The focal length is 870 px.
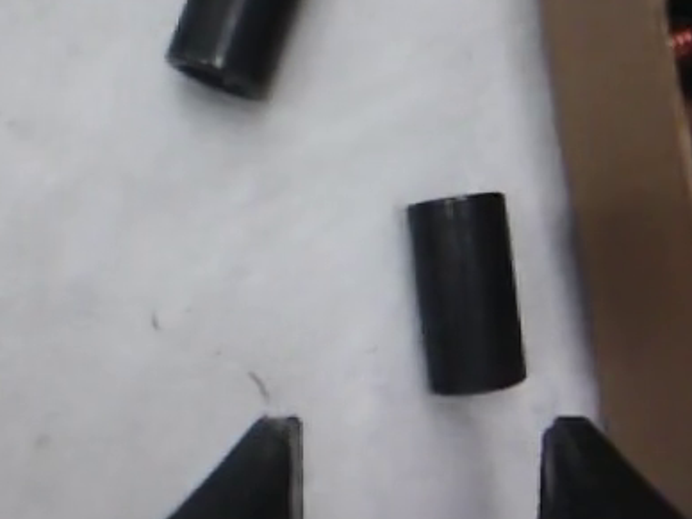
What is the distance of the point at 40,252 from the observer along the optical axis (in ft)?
0.511

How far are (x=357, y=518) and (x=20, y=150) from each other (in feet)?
0.286

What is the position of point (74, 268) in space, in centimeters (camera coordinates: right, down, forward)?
(-4.7, 0.2, 15.6)

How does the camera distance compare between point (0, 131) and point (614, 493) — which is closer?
point (614, 493)

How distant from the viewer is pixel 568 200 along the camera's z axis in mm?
162

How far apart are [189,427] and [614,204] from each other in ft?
0.273

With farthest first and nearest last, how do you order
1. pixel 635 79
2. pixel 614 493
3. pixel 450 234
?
pixel 450 234 → pixel 635 79 → pixel 614 493

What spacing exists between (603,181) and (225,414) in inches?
3.06

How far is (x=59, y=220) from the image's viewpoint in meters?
0.156

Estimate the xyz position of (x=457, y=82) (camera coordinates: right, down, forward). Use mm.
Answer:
(21, -33, 161)

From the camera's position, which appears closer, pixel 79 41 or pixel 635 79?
pixel 635 79

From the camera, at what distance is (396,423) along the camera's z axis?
16.0cm

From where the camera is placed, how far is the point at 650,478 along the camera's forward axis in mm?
144

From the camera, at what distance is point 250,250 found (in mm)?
158

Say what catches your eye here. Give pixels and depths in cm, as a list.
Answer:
- sleeve (468,293): 14.8 cm
- cardboard box (630,218): 13.7 cm

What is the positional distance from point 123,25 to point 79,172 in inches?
1.05

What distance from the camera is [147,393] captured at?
0.157 meters

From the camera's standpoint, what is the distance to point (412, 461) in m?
0.161
